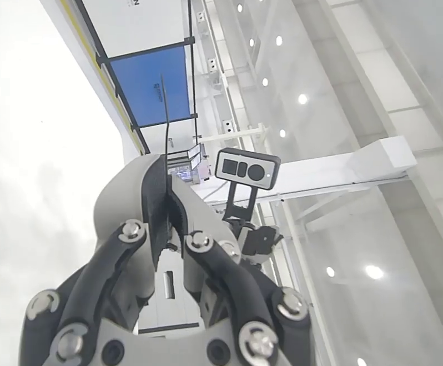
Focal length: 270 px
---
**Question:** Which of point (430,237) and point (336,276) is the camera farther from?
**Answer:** point (336,276)

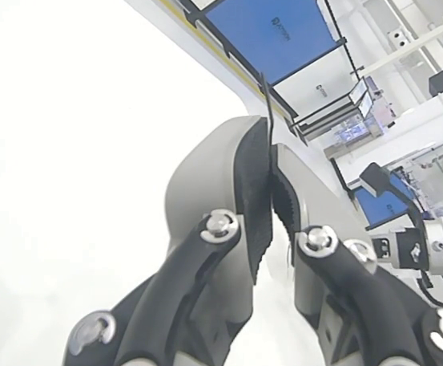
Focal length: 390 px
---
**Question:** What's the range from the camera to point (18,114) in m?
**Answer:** 0.29 m

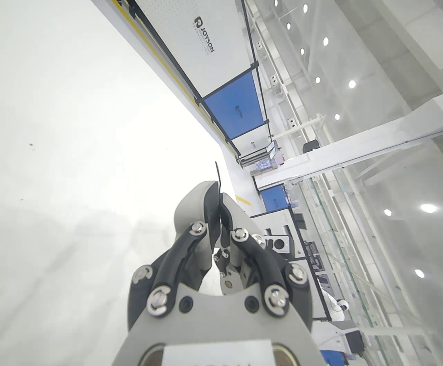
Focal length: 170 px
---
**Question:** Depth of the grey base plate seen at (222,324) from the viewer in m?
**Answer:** 0.05 m

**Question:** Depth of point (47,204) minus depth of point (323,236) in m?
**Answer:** -4.57 m

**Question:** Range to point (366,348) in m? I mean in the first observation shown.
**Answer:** 4.51 m

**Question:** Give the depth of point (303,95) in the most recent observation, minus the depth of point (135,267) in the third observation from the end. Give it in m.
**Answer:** 4.50 m

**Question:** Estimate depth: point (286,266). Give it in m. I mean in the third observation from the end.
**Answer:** 5.61 m

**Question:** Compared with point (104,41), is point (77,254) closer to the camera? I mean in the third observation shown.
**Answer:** yes

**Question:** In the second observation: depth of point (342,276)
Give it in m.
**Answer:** 0.08 m

